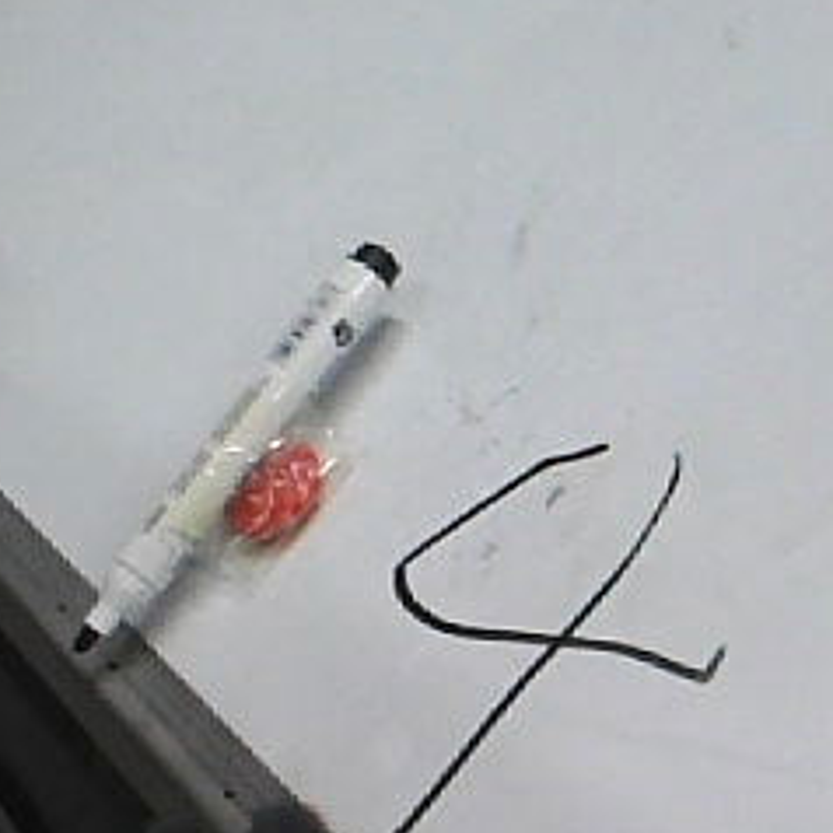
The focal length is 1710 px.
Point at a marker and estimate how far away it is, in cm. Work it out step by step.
Position in the image: (337, 320)
Edges: (87, 650), (387, 253)
Apparent size = √((387 - 87)² + (650 - 253)²) = 498 px
Physical size ≈ 13.1 cm
Distance = focal length · physical size / apparent size = 1710 · 13.1 / 498 = 45.0 cm
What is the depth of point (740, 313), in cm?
38.9
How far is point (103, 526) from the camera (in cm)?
48.6
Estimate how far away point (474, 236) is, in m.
0.458
